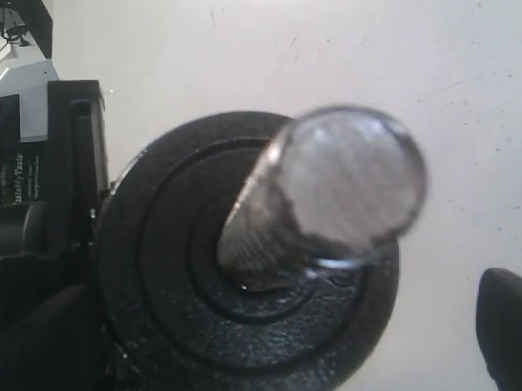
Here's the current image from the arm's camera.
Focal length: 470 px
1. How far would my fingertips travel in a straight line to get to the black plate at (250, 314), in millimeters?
About 23 mm
